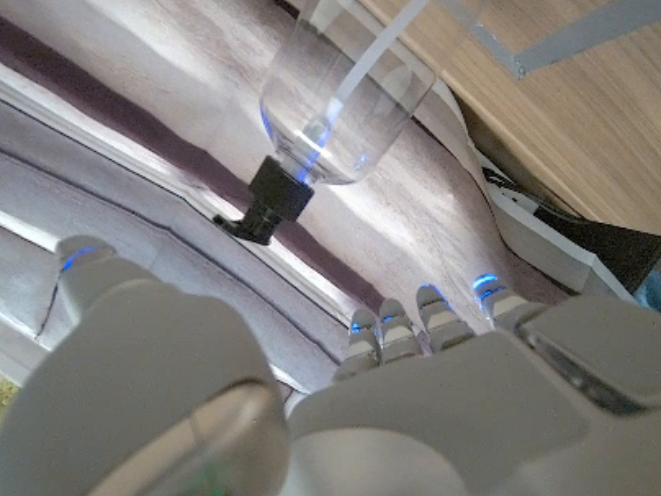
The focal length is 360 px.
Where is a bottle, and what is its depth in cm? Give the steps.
Pixel: (347, 81)
Edges: (281, 48), (406, 120)
Span in the image = √((406 − 281)² + (120 − 48)²) = 144 px
True span ≈ 6.7 cm
Distance from the camera = focal length × true span ÷ span in the image = 360 × 6.7 ÷ 144 = 16.8 cm
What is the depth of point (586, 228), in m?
0.489
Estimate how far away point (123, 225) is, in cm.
45.0
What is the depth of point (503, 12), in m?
0.238
